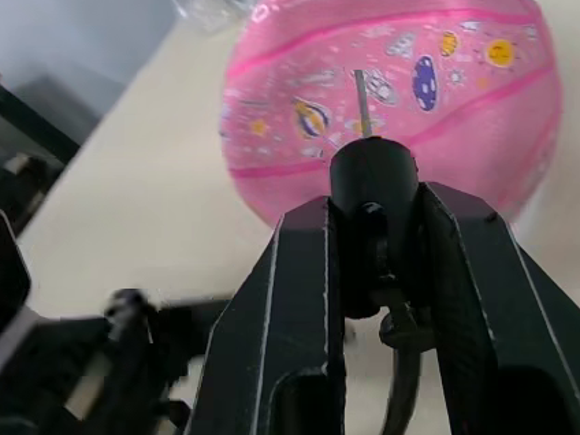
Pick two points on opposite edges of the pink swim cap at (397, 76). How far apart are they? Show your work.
Actual span ≈ 15.3 cm
Edges: (226, 82), (555, 72)
Span in the image = √((555 − 226)² + (82 − 72)²) = 329 px
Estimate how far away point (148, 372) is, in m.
0.174
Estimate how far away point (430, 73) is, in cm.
23.0
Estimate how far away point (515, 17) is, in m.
0.216
